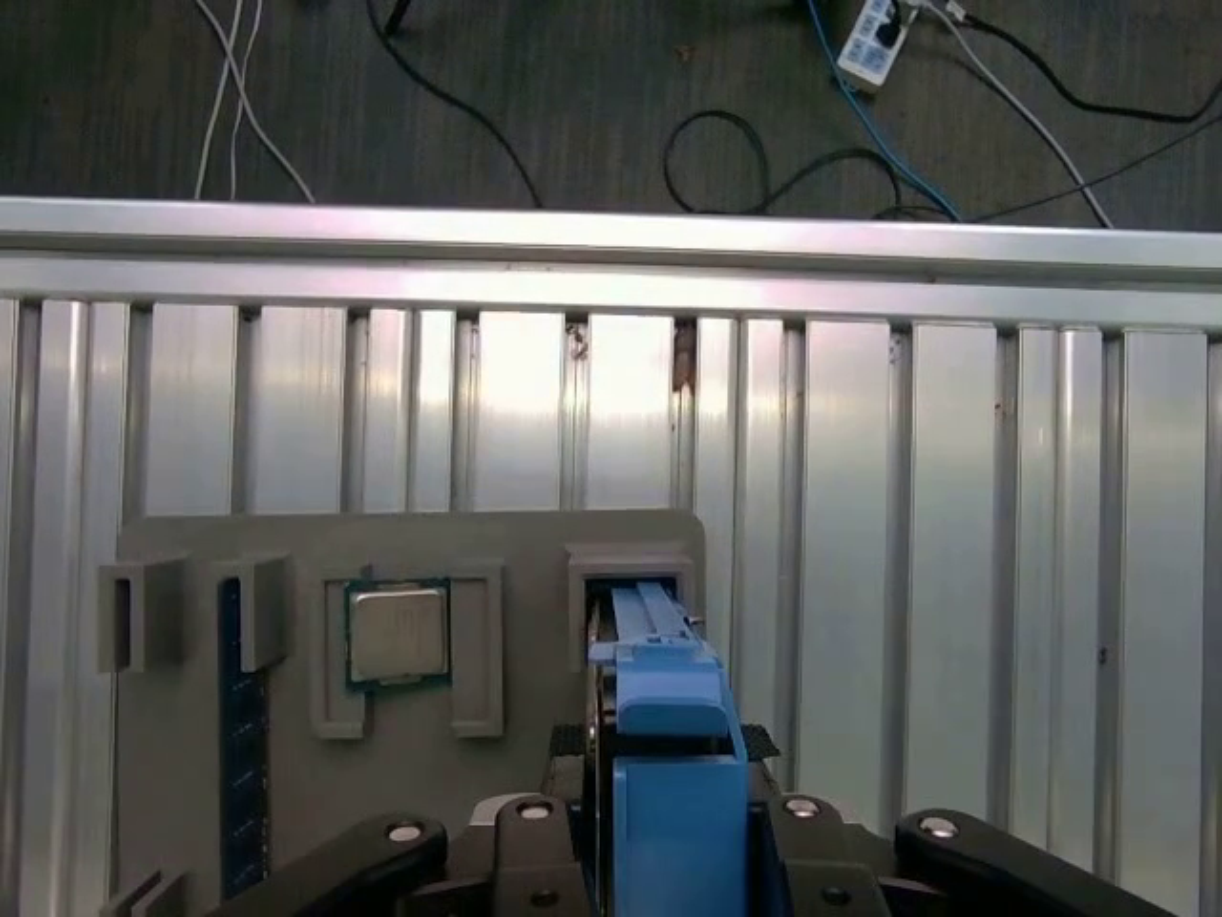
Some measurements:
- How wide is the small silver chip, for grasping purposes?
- 0.032 m.
